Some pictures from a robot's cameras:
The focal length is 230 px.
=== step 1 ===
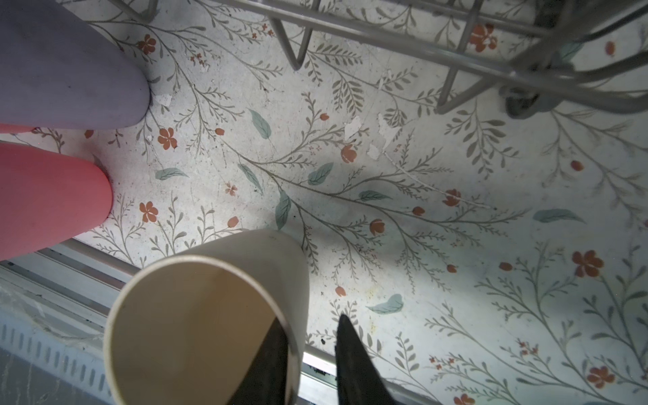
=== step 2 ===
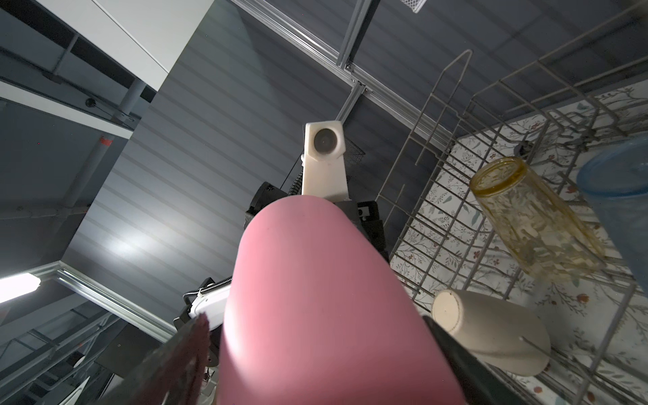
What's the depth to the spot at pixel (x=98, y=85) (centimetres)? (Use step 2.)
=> 210.5
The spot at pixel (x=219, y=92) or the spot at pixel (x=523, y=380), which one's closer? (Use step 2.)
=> spot at pixel (x=523, y=380)
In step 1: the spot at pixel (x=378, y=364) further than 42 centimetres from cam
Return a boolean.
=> false
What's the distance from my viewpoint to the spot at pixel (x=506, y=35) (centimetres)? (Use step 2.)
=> 43.4
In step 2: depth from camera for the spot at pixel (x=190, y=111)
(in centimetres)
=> 74.8
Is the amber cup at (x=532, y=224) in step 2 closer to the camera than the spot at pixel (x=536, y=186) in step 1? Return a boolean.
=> false
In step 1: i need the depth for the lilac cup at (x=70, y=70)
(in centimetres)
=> 12.9
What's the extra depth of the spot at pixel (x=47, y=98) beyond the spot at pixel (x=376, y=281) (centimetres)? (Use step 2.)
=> 129.7
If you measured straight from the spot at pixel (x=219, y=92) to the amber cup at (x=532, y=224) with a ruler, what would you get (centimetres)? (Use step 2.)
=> 83.1
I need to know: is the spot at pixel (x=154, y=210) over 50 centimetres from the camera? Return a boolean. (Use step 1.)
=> false
